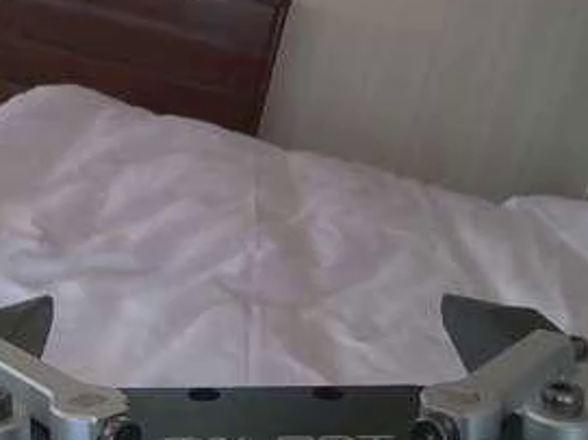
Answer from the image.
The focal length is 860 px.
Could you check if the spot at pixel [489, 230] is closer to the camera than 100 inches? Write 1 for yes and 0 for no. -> 1
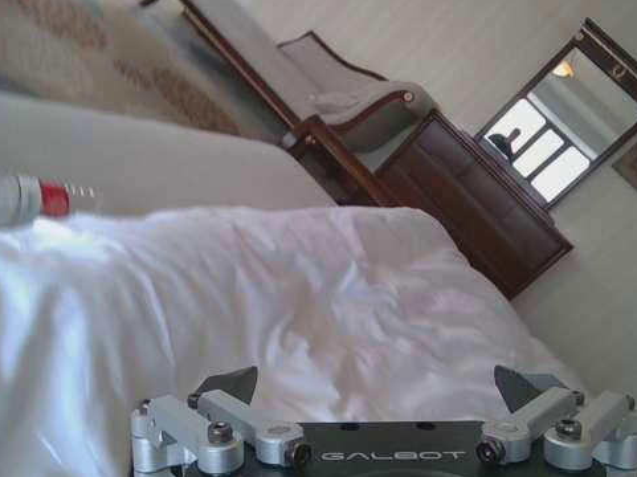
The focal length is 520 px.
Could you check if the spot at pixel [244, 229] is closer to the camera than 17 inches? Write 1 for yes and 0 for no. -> 0
